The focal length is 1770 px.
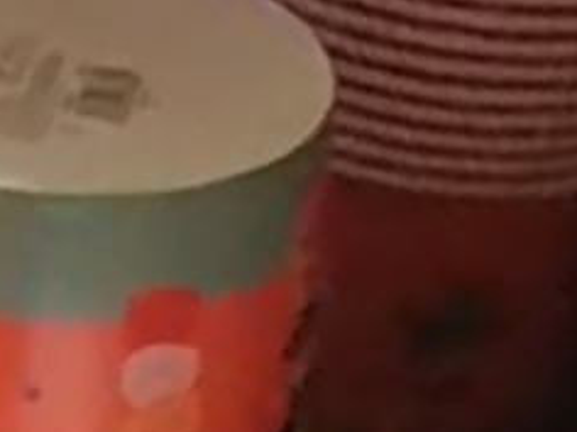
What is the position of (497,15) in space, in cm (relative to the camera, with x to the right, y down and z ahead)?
(6.0, -5.8, 52.1)

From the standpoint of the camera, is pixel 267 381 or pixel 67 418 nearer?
pixel 67 418

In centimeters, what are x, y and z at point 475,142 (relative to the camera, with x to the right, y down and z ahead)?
(5.4, -2.1, 52.8)

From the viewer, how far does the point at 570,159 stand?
0.54 meters

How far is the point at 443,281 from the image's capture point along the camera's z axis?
58.7cm

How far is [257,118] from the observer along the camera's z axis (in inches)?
15.12

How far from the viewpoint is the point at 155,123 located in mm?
391

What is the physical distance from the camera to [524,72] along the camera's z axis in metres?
0.52

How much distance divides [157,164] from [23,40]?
6.7cm

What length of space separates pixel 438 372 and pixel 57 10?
0.23 metres

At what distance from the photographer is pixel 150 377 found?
368 millimetres

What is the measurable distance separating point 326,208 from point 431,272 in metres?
0.04

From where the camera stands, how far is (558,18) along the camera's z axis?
1.706ft

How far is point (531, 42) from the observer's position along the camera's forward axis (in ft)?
1.71

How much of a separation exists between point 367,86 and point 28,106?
0.473ft

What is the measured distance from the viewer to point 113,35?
1.372 ft

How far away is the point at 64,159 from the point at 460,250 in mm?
237

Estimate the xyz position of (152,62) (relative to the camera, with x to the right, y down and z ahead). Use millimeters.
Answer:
(-32, -36, 413)
